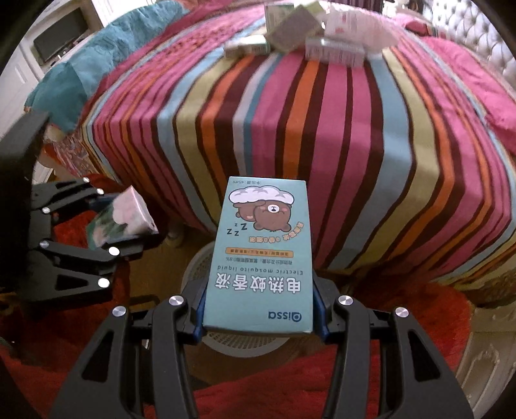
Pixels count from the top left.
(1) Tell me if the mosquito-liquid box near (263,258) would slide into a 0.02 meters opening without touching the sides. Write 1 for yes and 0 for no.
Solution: 0
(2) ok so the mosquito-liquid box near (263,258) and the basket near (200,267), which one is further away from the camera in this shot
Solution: Looks like the basket.
